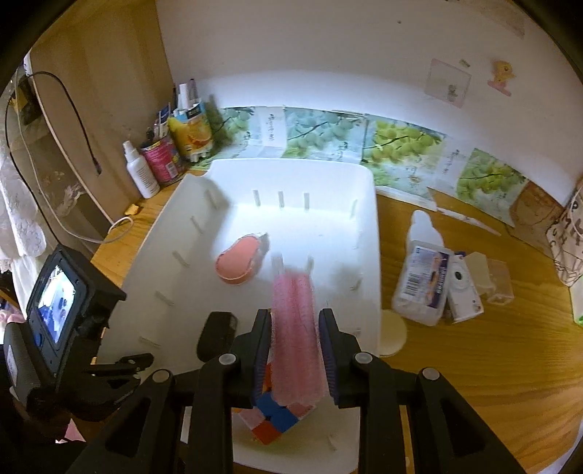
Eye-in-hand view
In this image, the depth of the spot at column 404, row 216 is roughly 328 millimetres.
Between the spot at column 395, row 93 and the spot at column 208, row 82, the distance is 375 millimetres.
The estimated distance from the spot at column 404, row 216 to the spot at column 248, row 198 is 249 millimetres.
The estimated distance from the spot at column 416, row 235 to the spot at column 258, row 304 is 228 millimetres.
